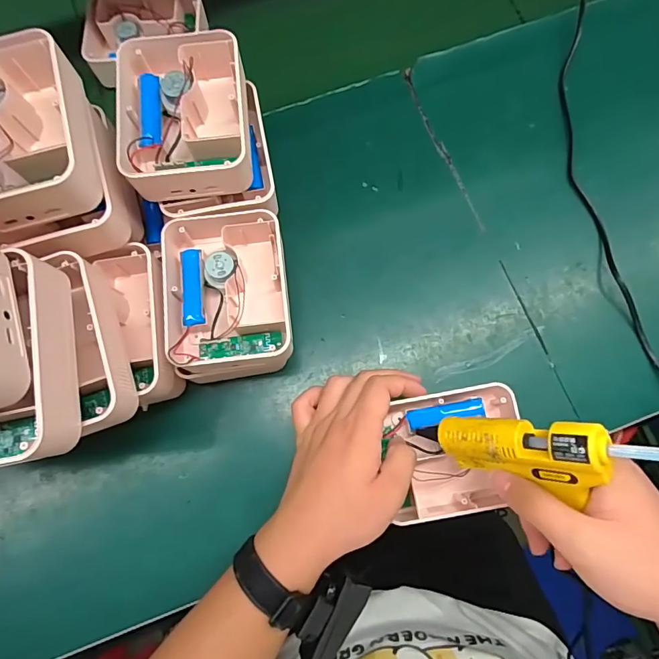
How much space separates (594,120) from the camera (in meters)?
0.472

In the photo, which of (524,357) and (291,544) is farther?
(524,357)

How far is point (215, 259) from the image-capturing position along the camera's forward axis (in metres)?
0.360

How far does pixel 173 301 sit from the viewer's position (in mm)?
358

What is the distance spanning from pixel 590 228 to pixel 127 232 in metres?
0.441

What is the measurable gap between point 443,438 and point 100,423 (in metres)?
0.249

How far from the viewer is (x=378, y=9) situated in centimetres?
56.5

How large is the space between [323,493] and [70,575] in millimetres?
245

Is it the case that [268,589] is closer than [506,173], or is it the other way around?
[268,589]

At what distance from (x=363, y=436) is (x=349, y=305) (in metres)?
0.145

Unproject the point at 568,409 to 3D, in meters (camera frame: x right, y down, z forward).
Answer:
(0.225, 0.075, 0.412)

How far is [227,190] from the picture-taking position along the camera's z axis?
1.194ft

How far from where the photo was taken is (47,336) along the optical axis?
261 mm

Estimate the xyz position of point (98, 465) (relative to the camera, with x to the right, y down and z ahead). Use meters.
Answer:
(-0.213, 0.125, 0.403)

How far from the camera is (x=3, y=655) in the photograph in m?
0.364

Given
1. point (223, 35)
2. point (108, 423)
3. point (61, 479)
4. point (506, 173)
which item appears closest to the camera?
point (108, 423)

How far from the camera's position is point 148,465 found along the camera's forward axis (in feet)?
1.316

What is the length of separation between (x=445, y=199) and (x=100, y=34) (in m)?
0.429

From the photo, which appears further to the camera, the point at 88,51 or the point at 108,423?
the point at 88,51

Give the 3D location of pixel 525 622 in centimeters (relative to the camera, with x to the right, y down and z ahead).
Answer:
(21.9, 32.7, 48.8)

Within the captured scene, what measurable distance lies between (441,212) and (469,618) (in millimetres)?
403

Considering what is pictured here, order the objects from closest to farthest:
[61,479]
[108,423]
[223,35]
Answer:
1. [108,423]
2. [223,35]
3. [61,479]

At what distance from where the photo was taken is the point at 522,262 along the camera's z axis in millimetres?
443
